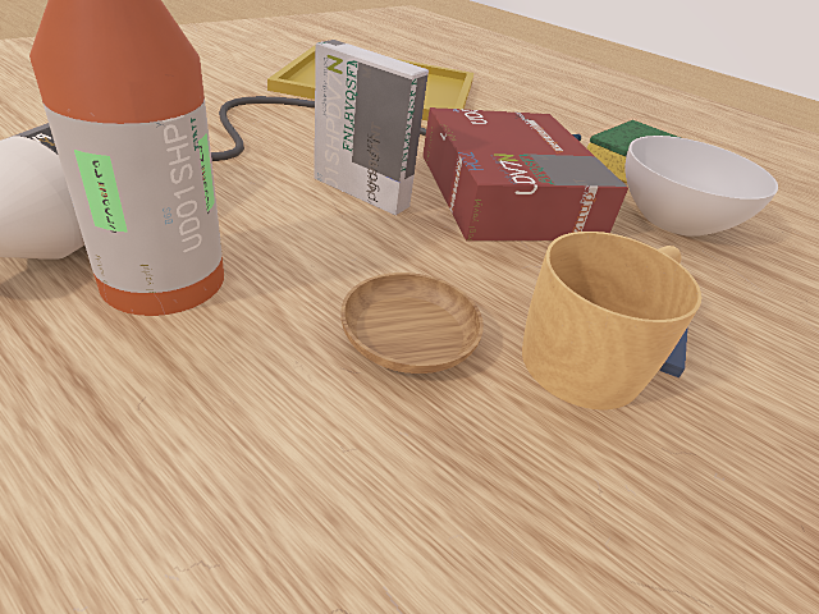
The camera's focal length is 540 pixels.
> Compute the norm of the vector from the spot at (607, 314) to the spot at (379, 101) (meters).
0.210 meters
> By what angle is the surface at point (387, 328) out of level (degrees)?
0 degrees
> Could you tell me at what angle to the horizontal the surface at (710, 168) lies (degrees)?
70 degrees
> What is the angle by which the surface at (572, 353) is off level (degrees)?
87 degrees
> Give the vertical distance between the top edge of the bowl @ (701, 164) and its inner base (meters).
0.042 meters
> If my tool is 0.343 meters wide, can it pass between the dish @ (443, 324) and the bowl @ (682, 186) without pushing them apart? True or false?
False
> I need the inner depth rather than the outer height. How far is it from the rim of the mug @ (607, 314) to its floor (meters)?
0.058 meters
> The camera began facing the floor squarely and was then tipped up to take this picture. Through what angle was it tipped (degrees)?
51 degrees
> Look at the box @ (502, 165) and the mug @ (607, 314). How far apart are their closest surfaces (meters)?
0.079 meters
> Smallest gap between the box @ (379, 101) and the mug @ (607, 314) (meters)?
0.135 meters
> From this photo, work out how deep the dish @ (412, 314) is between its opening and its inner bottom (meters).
0.011 meters
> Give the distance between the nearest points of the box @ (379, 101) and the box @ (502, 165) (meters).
0.030 meters
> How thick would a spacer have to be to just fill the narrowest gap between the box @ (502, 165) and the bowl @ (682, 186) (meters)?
0.025 meters
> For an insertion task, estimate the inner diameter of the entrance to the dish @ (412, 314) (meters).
0.070 meters
